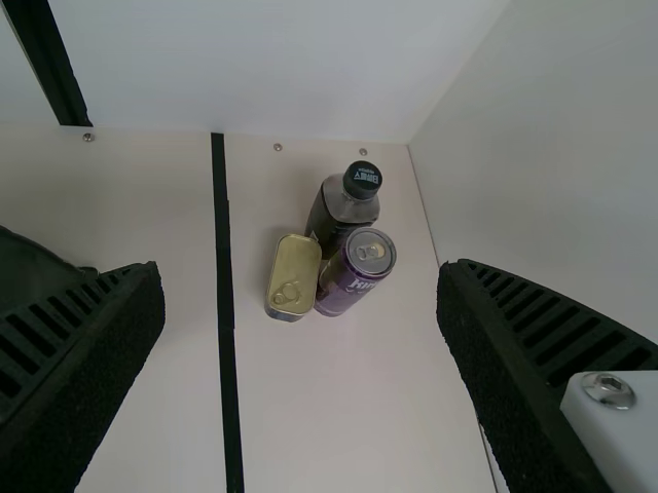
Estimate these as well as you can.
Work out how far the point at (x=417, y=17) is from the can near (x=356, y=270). 31.2cm.
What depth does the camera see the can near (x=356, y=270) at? 39.6cm.
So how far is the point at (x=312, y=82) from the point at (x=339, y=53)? 5.6cm.
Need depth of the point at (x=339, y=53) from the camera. 50.2cm.
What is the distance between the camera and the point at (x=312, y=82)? 53.9cm.
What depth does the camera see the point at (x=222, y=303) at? 49.5cm.
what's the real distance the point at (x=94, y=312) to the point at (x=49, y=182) 51.9cm.
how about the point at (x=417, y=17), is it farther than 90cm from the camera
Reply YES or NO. NO.
